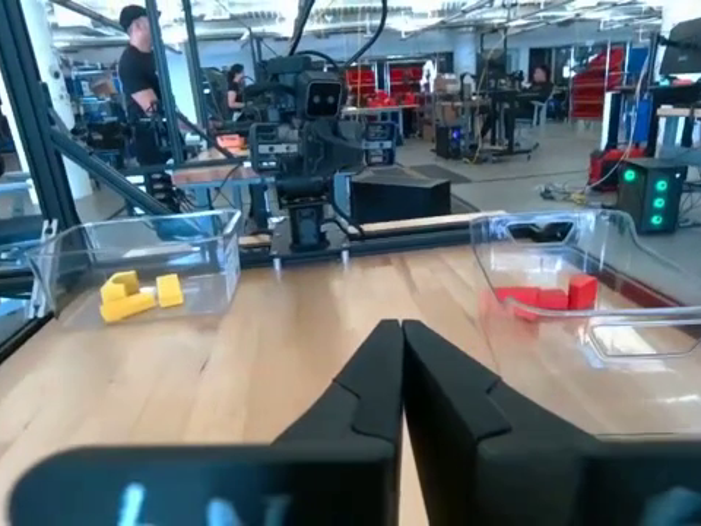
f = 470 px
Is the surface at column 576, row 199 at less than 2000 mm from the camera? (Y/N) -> N.
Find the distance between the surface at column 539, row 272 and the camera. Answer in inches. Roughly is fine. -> 23
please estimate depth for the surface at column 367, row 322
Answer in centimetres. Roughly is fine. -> 54
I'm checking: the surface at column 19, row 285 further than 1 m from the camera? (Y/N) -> N.
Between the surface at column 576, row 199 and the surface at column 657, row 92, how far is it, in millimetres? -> 976
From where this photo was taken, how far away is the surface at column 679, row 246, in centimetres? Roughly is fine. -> 288
